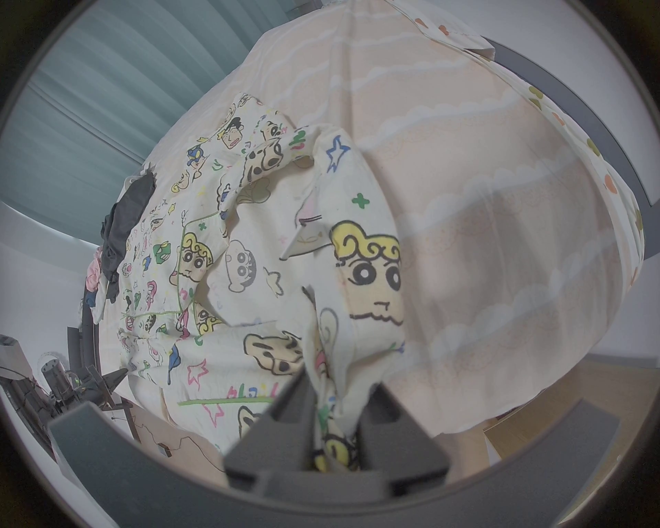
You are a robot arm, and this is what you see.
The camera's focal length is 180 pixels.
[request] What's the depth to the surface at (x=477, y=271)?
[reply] 8.7 centimetres.
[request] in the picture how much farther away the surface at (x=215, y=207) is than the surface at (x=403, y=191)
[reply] 5.2 centimetres.
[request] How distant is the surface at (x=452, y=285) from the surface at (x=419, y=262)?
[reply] 2.4 centimetres.
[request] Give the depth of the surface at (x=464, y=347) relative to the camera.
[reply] 8.3 centimetres.
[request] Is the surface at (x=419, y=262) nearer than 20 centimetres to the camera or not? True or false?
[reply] True.
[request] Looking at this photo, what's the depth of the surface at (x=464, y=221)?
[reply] 9.3 centimetres.
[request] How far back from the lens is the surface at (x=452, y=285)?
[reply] 9.1 centimetres.
